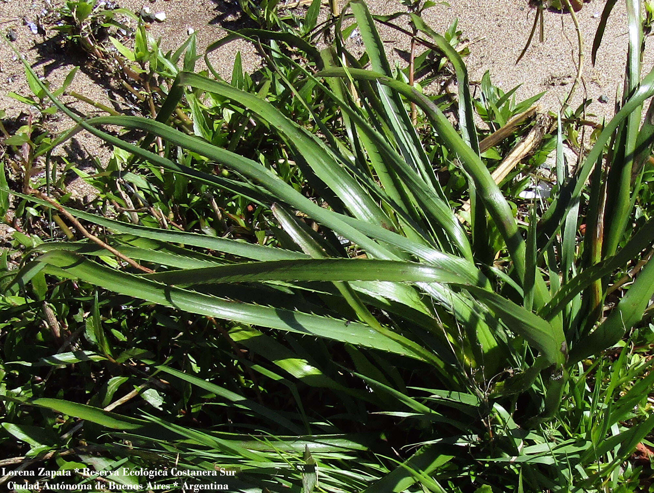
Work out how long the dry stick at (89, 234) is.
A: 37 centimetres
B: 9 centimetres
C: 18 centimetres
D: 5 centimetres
C
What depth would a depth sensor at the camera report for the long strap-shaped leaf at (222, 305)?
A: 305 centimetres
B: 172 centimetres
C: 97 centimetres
C
